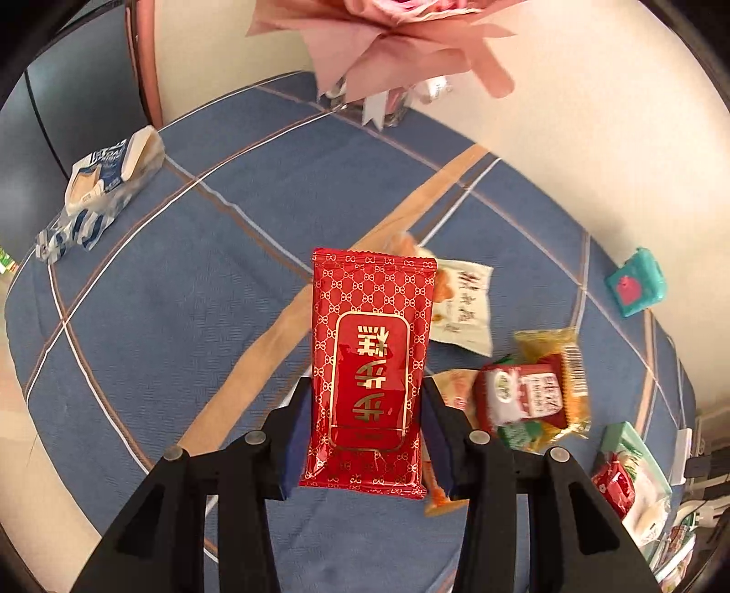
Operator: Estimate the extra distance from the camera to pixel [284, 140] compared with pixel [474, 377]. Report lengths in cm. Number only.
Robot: 10.9
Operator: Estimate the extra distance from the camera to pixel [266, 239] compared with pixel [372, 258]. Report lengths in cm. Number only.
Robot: 10.7
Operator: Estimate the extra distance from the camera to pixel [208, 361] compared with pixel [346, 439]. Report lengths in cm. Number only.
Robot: 7.4
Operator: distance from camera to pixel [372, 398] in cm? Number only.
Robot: 11.2
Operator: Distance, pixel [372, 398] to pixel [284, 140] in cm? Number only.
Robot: 32.8
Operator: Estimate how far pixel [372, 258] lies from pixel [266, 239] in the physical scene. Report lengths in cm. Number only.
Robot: 14.5
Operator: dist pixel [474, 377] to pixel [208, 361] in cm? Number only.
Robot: 19.2
